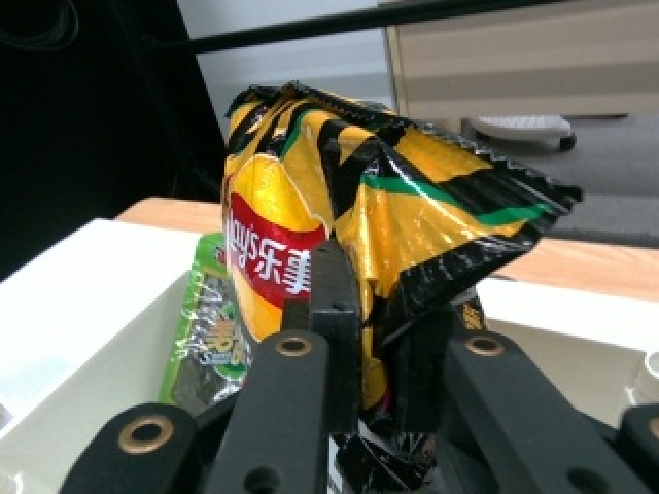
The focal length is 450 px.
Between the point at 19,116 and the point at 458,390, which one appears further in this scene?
the point at 19,116

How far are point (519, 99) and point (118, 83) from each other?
1.23m

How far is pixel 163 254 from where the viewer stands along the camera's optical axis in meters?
0.50

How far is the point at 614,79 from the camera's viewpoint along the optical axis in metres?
1.12

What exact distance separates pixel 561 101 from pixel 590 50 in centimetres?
14.3

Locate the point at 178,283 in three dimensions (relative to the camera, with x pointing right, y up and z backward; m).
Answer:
(-0.106, -0.025, -0.310)

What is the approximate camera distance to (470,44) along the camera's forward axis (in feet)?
4.02

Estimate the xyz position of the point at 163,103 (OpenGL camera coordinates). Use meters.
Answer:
(-0.547, 0.472, -1.459)

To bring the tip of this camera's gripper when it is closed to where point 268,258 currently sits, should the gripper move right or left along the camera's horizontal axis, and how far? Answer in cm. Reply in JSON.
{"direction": "left", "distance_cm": 2.4}

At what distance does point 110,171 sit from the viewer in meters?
1.44

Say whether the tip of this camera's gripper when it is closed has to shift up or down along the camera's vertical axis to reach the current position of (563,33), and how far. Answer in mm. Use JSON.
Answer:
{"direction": "up", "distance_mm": 538}

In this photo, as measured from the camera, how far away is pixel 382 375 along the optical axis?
3.48 inches

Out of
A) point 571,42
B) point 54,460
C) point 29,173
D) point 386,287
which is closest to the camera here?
point 386,287

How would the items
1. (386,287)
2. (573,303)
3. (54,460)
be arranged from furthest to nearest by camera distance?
1. (573,303)
2. (54,460)
3. (386,287)

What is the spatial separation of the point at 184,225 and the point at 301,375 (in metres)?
0.54

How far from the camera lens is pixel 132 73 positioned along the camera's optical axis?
4.590 feet

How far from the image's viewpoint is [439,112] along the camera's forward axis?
138.2cm

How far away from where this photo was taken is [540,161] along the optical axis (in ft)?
5.38

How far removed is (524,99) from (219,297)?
1227 millimetres

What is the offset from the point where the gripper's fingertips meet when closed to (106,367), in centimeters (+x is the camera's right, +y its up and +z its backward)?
(-14.5, -6.6, -15.9)

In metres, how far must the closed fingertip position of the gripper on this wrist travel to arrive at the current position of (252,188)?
0.04

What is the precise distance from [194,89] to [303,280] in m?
1.47

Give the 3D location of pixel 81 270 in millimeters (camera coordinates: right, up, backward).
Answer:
(-290, -28, -515)

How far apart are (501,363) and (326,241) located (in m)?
0.05

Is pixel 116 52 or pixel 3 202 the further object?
pixel 116 52

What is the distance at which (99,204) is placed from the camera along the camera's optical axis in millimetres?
1434
